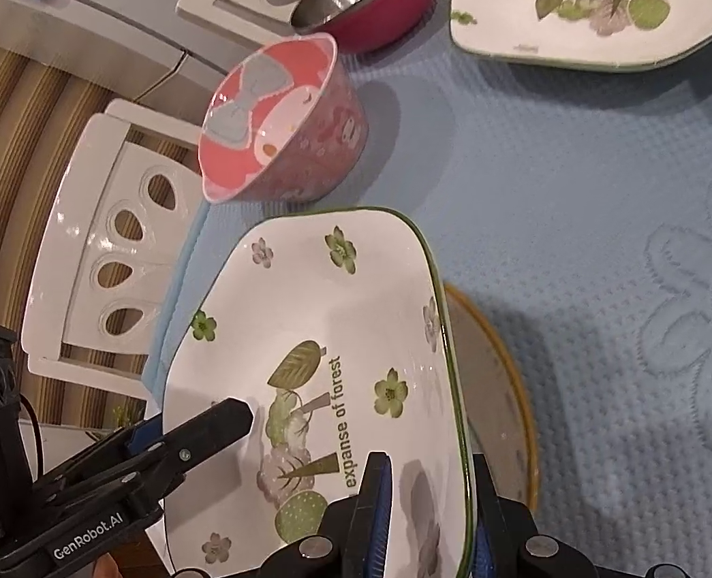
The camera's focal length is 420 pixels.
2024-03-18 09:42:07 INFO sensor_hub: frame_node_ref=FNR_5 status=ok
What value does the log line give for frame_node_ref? The log line gives frame_node_ref as FNR_5.
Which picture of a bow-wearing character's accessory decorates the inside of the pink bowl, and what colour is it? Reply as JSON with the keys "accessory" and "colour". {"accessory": "bow", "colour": "light grey-blue"}
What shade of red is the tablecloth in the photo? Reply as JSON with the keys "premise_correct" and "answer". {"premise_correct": false, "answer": "The tablecloth is not red; it is light blue."}
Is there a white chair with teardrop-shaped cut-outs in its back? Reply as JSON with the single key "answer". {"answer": "yes"}
Is point [544, 123] nearer to the point the photo was taken from than the yellow-rimmed dish seen at [502, 395]? Return a boolean. False
